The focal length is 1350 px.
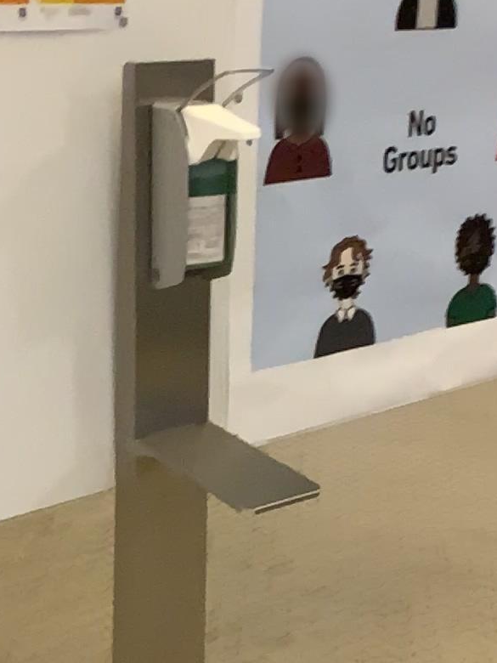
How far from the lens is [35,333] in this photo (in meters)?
1.80

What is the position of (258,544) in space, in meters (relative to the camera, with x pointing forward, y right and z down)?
(3.48, 0.03, 0.55)

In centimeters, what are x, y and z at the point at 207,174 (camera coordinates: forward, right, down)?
(176, -5, -20)

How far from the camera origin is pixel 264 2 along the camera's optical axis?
1.94m

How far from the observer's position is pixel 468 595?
3.26 meters

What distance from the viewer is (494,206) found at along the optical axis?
2395mm

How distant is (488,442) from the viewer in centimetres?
423

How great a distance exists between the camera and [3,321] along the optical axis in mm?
1763

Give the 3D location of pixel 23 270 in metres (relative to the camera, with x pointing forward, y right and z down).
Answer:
(1.77, -0.30, -0.08)

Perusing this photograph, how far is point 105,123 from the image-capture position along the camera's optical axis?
1.80 metres

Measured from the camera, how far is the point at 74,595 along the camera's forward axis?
10.5ft

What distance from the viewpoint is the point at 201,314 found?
1.96m
